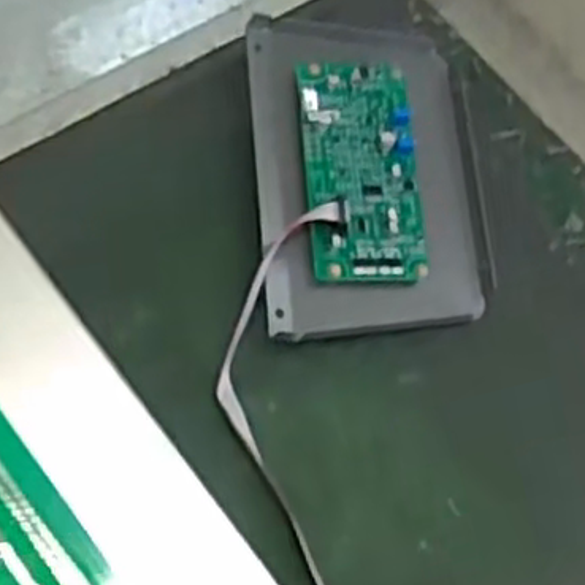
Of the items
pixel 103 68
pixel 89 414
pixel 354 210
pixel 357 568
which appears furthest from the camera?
pixel 103 68

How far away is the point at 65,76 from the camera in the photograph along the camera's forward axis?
2.275 ft

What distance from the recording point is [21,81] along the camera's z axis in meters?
0.686

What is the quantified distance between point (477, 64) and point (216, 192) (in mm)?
199

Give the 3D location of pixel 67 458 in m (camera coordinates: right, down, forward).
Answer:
(-0.052, 0.039, 0.250)

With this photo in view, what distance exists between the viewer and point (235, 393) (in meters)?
0.579

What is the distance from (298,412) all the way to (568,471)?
14.8 centimetres

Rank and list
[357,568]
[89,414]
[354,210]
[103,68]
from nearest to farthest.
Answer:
[89,414] → [357,568] → [354,210] → [103,68]

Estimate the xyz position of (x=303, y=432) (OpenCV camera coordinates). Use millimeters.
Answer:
(6, 75, 569)

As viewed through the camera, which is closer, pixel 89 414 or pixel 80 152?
pixel 89 414

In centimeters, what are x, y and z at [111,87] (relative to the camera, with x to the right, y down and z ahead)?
(-11.6, -13.1, 68.4)

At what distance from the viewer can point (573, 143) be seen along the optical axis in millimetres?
688

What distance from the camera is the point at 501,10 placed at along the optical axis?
2.415 feet

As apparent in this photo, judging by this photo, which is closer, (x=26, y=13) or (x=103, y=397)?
(x=103, y=397)

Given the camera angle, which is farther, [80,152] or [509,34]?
[509,34]

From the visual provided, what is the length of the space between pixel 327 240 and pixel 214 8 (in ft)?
0.737

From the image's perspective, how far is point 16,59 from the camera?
27.33 inches

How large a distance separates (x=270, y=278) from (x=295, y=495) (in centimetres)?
11.9

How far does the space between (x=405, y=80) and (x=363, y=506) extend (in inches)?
10.14

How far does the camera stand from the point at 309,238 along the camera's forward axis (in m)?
0.590

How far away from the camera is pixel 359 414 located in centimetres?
57.6

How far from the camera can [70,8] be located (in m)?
0.718

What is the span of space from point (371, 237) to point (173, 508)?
36.6 centimetres
